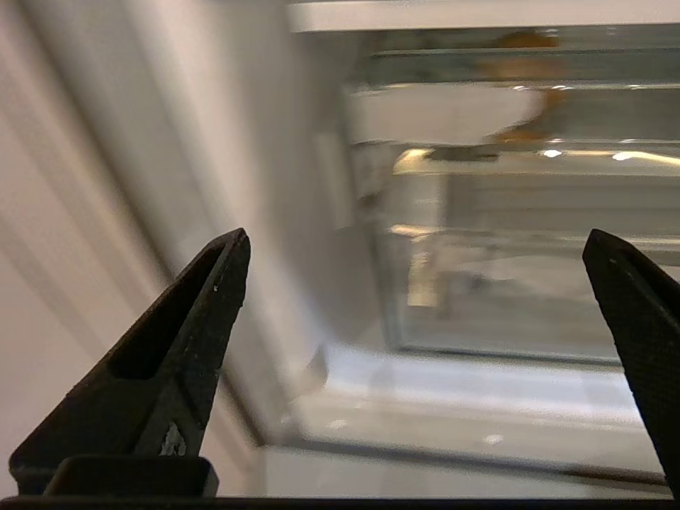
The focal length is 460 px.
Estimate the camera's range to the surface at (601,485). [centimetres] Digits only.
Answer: 22.0
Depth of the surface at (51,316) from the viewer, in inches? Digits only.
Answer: 9.9
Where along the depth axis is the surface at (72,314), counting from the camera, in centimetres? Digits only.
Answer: 25.1
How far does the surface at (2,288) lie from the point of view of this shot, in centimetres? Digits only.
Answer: 24.2
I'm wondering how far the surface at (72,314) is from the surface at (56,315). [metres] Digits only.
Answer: 0.008
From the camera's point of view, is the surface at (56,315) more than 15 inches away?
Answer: No
